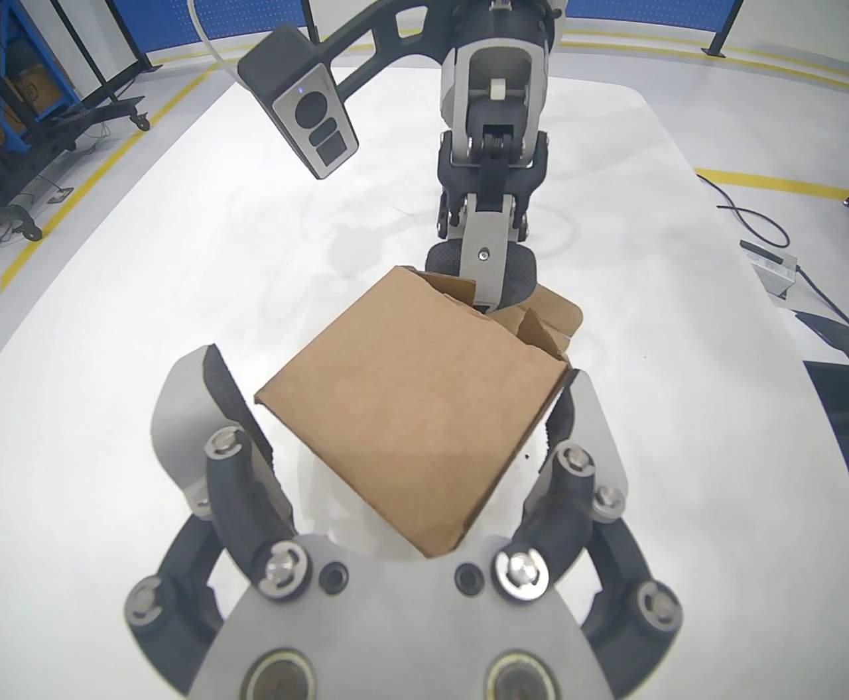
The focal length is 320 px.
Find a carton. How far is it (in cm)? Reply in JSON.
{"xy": [411, 411], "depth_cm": 10.6}
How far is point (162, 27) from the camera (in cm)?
221.4
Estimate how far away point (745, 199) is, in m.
1.199
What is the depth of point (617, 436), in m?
0.179
